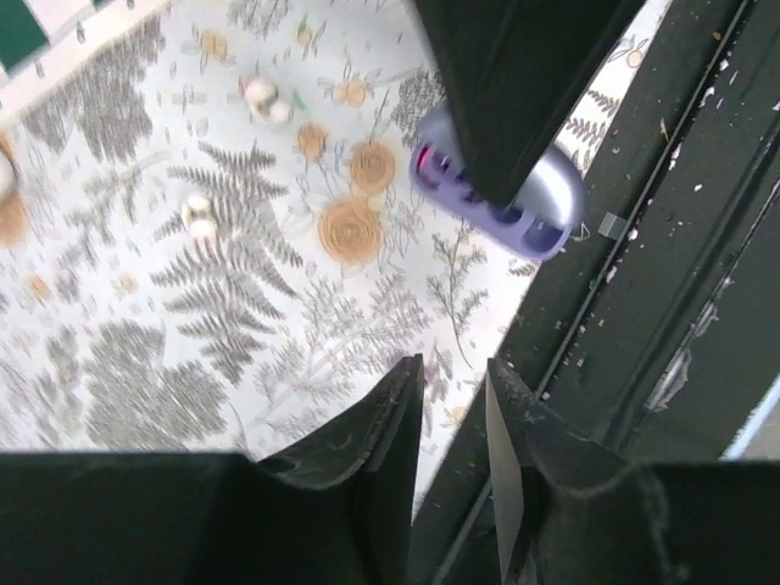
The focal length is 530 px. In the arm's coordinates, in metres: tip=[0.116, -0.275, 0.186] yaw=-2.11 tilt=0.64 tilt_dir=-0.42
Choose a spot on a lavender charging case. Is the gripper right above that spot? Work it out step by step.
Lavender charging case: at (512, 228)
Going straight down, the gripper lands at: (481, 262)
Gap right in the picture ≈ 0.017 m
Gap up in the picture ≈ 0.034 m
Picture right, in the arm's axes = (cos(yaw), sin(yaw)) = (cos(-2.11), sin(-2.11)) = (-0.513, -0.858)
Picture up, in the arm's axes = (-sin(yaw), cos(yaw)) = (0.858, -0.513)
Move = gap right × picture right + gap up × picture up = 0.017 × (-0.513, -0.858) + 0.034 × (0.858, -0.513) = (0.020, -0.032) m
Goal = tip + move = (0.116, -0.275) + (0.020, -0.032) = (0.136, -0.307) m
Distance to move = √(0.020² + (-0.032)²) = 0.038 m
Lined up (within 0.02 m)? 0.038 ≥ 0.02, so no
